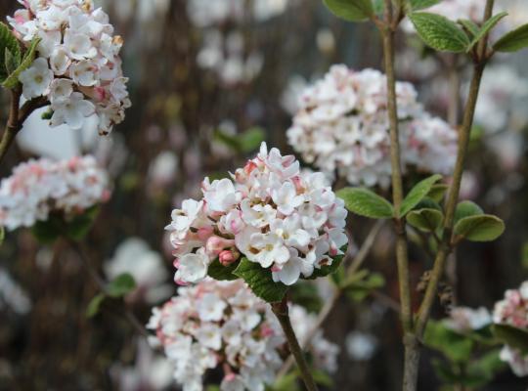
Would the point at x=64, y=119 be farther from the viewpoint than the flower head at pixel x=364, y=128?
Nope.
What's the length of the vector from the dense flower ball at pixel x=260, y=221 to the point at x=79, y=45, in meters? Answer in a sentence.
In the real scene, the dense flower ball at pixel x=260, y=221 and the point at x=79, y=45 are separated by 0.094 m, point to point.
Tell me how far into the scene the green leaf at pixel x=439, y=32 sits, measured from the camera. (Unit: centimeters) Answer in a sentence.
The range from the camera to the green leaf at pixel x=439, y=32 is 44.7 cm.
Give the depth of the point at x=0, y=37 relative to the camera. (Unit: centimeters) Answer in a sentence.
The depth of the point at x=0, y=37 is 41.3 cm.
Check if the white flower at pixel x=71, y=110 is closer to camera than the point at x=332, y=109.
Yep.
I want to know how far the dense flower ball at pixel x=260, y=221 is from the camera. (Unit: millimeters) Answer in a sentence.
Looking through the camera, the dense flower ball at pixel x=260, y=221 is about 394 mm away.
